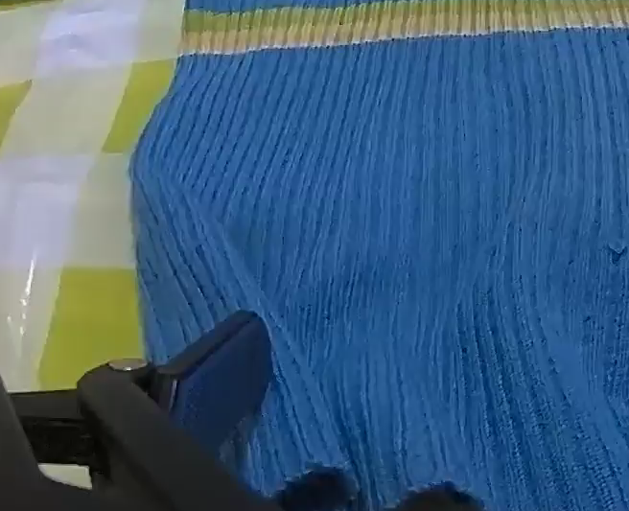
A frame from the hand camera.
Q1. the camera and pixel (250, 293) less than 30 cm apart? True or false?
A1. True.

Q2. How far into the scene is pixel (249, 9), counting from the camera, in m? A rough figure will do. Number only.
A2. 0.29

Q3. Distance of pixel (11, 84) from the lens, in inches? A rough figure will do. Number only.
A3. 13

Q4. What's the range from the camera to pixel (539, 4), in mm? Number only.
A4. 256

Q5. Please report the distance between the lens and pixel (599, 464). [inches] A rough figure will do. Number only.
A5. 6

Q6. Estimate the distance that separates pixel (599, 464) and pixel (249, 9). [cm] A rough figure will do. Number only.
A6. 23

